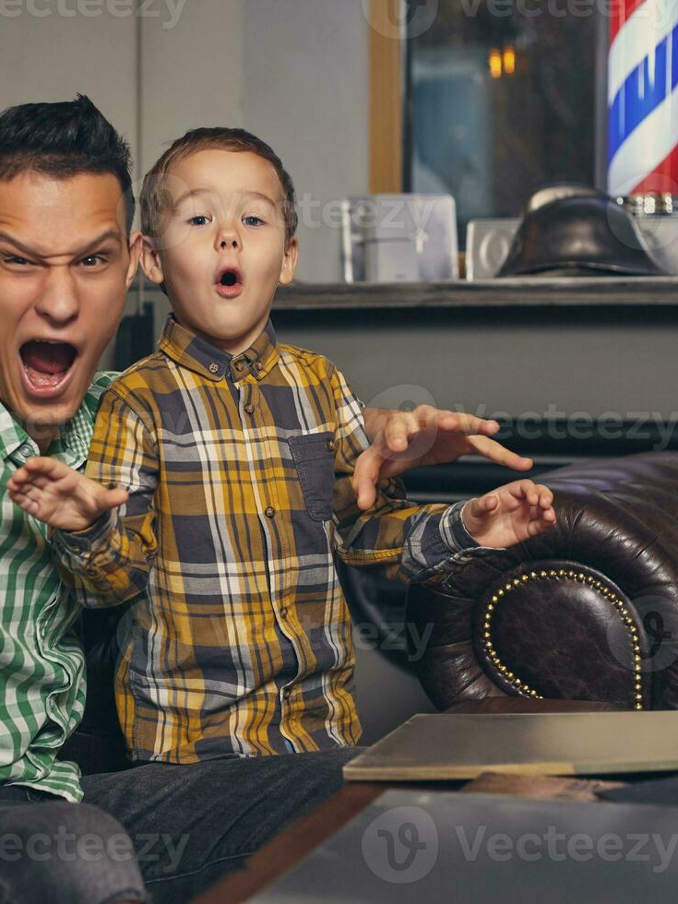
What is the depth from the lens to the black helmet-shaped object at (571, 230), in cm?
265.2
